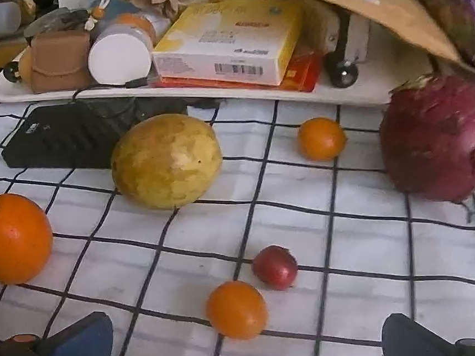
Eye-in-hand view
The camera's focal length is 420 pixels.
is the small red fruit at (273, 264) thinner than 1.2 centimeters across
No.

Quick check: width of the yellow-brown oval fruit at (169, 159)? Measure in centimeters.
Just about 6.3 centimeters.

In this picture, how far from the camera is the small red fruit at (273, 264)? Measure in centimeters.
20.1 centimeters.

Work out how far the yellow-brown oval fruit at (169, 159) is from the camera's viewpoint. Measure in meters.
Approximately 0.217 meters.

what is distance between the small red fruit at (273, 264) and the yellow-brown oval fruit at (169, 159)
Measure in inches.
Around 3.1 inches.

